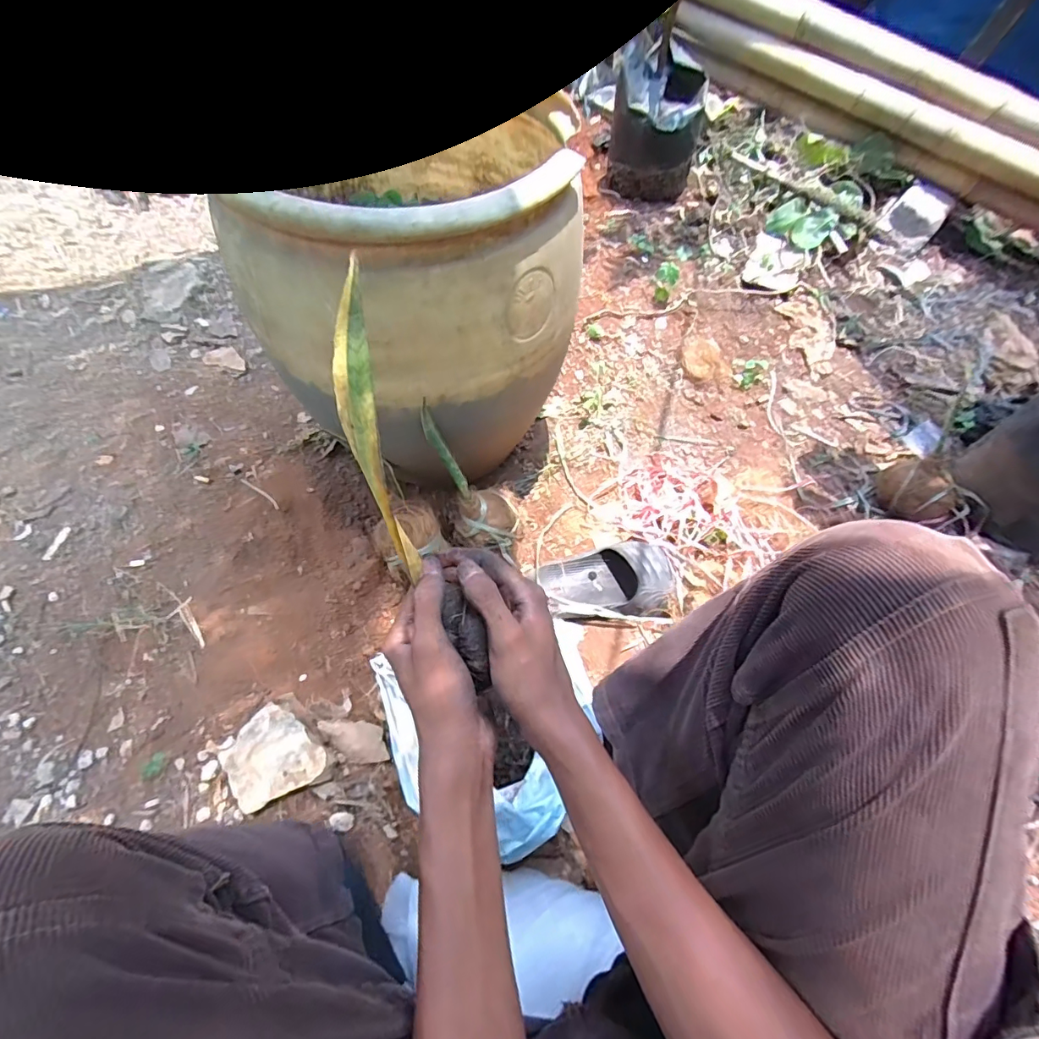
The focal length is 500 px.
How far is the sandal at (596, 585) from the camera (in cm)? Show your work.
Edge pixels: (537, 583), (675, 577)
Real size ~ 20.9 cm
Size in the image = sqrt((675 - 537)**2 + (583 - 577)**2) = 138 px
Distance from the camera = focal length * real size / size in the image = 500 * 20.9 / 138 = 75.7 cm
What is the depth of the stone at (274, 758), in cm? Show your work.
Edge pixels: (230, 792), (324, 747)
Real size ~ 13.4 cm
Size in the image = sqrt((324 - 230)**2 + (792 - 747)**2) = 104 px
Distance from the camera = focal length * real size / size in the image = 500 * 13.4 / 104 = 64.4 cm
